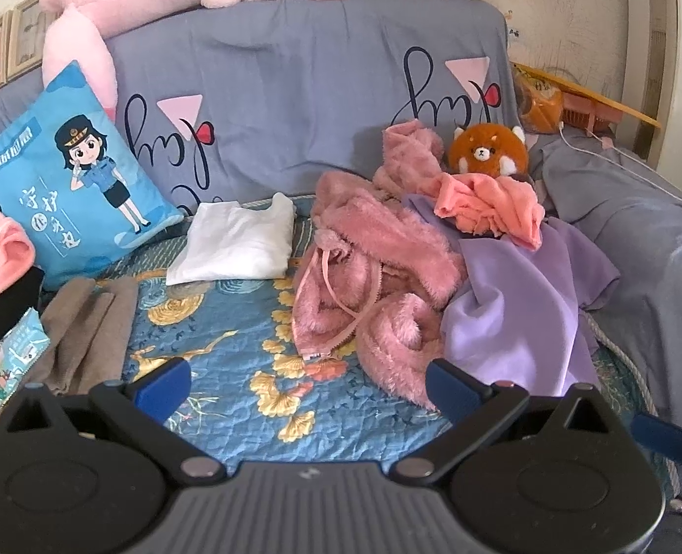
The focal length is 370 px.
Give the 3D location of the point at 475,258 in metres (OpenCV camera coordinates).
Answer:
(0.176, -0.023, 0.453)

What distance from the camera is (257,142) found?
0.665 m

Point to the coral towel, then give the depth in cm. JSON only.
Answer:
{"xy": [490, 208], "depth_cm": 48.8}

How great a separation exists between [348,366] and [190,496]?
39.0 centimetres

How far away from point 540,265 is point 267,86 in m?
0.563

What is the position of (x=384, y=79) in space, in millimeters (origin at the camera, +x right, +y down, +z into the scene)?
(91, -380, 628)

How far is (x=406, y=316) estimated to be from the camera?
0.403 meters

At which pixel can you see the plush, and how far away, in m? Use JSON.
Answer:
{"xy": [488, 152], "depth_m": 0.570}

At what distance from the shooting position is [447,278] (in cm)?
44.4

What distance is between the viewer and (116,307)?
0.490m

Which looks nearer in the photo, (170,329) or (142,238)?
(170,329)

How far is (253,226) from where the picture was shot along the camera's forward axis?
24.02 inches

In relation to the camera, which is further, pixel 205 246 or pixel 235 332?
pixel 205 246

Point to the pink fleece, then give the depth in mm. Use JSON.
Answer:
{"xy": [372, 275], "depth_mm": 476}

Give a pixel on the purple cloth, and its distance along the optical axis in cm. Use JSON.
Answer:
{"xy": [520, 314], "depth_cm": 38.7}

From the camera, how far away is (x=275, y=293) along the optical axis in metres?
0.531

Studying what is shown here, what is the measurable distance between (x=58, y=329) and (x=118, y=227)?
24.8 centimetres

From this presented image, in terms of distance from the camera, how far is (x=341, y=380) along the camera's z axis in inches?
16.37

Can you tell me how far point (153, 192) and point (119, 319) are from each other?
29.3 cm

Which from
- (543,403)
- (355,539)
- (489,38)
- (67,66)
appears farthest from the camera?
(489,38)

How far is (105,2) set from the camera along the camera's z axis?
1.515 feet
